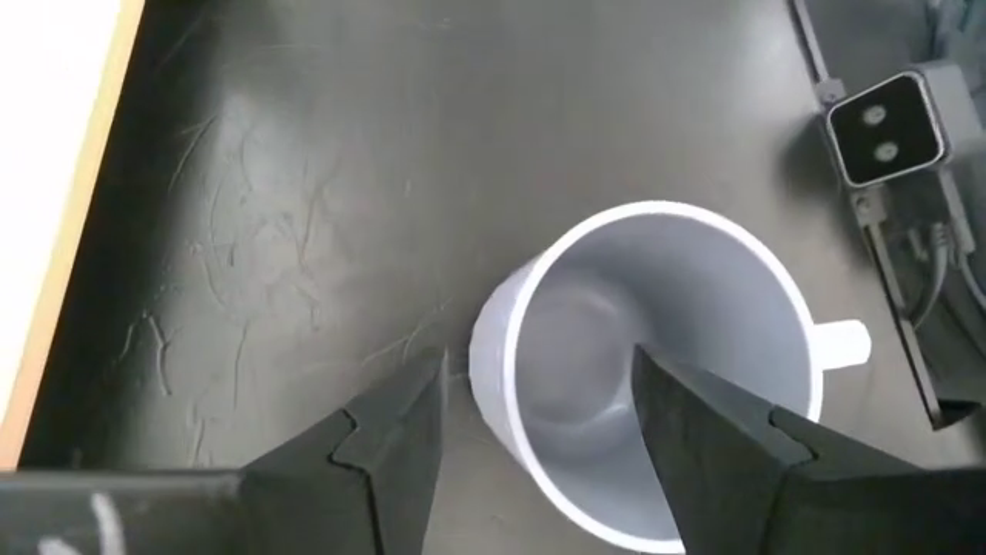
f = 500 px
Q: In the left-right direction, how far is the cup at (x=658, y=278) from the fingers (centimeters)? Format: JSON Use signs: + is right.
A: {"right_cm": 4.8}
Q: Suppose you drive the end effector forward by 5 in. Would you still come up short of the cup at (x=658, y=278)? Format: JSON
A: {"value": false}
